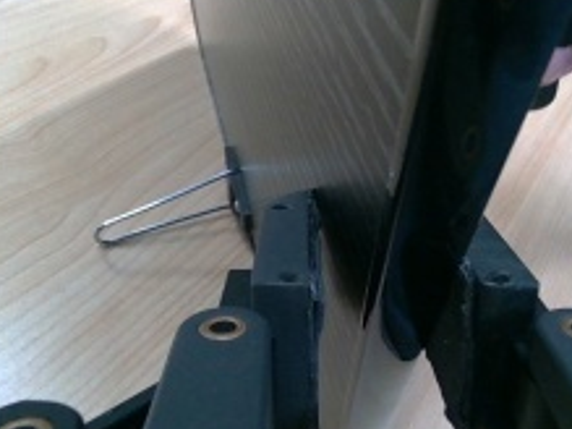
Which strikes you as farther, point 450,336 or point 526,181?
point 526,181

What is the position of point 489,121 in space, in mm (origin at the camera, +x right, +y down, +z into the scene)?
(24, -11, 67)

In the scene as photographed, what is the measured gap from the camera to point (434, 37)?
61 mm

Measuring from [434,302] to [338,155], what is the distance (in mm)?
30

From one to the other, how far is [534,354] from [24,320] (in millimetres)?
211

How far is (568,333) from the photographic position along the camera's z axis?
71 millimetres

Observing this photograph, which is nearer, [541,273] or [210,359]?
[210,359]

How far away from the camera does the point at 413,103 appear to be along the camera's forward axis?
0.068 metres

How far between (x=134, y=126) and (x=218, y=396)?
27.7 centimetres

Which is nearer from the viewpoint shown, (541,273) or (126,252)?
(126,252)

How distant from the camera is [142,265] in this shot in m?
0.264

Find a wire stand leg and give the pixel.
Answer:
[160, 207]

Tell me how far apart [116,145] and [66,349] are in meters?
0.120

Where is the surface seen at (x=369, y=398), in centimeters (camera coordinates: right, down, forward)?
(1.8, 3.9, 11.7)

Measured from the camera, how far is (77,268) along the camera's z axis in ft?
0.830

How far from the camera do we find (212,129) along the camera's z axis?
33.8 cm

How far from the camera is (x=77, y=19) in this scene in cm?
36.6

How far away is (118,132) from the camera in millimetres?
314

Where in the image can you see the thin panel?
(319,77)
